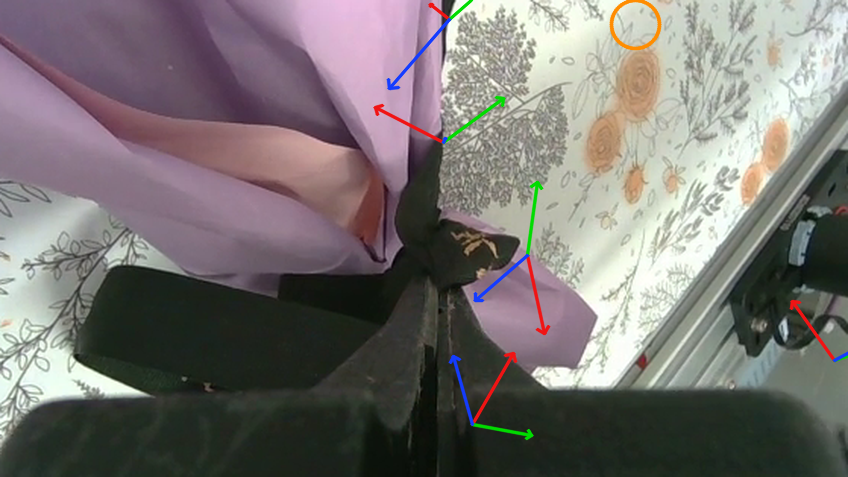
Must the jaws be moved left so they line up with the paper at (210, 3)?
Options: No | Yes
Yes
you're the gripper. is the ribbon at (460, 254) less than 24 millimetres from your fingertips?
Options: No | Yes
Yes
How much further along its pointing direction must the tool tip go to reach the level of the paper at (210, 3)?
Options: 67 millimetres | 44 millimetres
44 millimetres
